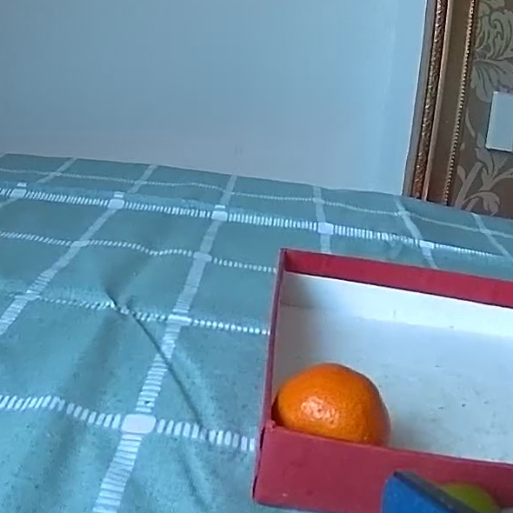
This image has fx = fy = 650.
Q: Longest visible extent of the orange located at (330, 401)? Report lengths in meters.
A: 0.038 meters
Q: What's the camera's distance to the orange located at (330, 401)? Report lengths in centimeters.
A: 21.3 centimeters
